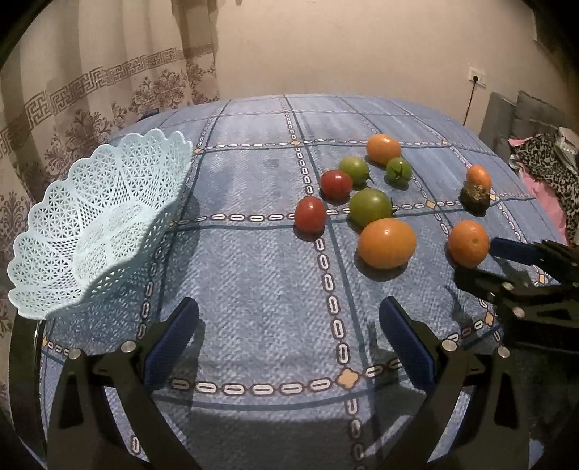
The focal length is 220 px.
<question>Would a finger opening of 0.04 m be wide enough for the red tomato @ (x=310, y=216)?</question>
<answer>Yes.</answer>
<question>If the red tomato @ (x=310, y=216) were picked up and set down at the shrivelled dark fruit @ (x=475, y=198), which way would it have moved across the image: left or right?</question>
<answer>Right.</answer>
